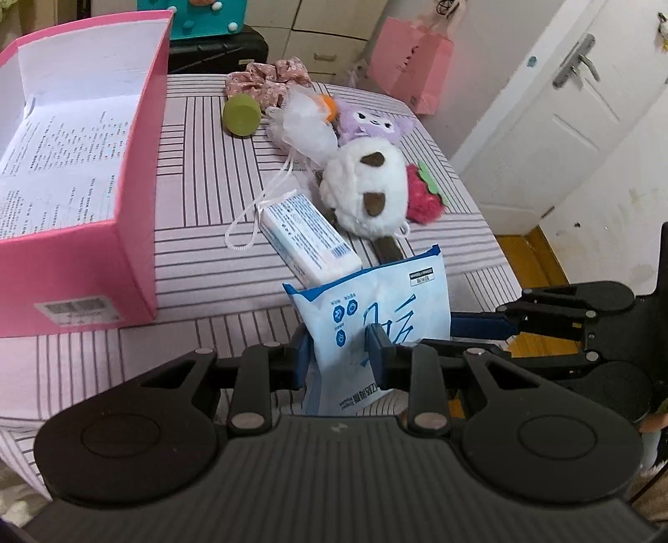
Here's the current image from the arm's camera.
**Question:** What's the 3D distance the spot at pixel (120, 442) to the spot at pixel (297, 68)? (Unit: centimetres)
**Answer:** Around 37.1 centimetres, point to point.

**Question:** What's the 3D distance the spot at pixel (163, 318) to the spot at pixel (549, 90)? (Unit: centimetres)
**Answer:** Around 101.8 centimetres, point to point.

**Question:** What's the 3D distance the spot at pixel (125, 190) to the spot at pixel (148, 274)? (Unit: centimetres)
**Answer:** Around 7.1 centimetres, point to point.

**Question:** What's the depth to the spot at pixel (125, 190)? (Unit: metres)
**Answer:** Depth: 0.106 metres.

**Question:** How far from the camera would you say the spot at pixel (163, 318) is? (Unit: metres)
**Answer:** Estimated at 0.180 metres.

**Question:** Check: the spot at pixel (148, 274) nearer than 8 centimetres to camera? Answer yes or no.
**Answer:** no

